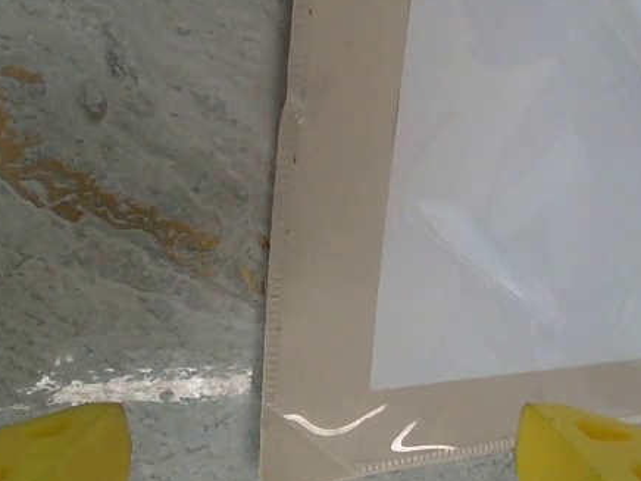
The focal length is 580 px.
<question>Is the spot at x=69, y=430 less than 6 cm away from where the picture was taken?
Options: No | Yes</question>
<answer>No</answer>
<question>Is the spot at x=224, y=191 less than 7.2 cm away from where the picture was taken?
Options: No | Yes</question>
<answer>No</answer>
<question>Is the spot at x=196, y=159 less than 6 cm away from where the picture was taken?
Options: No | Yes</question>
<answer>No</answer>
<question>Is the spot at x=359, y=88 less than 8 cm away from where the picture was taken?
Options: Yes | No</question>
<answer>No</answer>
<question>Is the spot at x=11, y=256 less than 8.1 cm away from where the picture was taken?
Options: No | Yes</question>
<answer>No</answer>
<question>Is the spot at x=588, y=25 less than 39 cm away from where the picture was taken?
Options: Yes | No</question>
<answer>Yes</answer>
